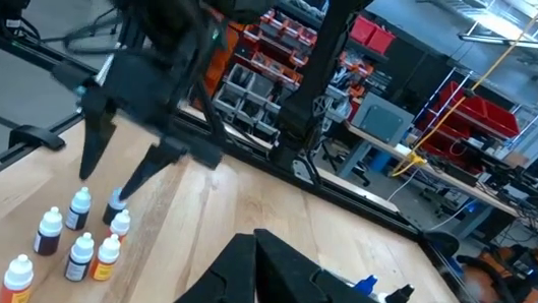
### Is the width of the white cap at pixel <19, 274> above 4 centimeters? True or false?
false

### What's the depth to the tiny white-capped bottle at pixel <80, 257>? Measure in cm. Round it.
approximately 27 centimeters

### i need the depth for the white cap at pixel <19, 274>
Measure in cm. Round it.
approximately 23 centimeters

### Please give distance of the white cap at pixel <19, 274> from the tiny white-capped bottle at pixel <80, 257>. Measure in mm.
approximately 51 millimeters

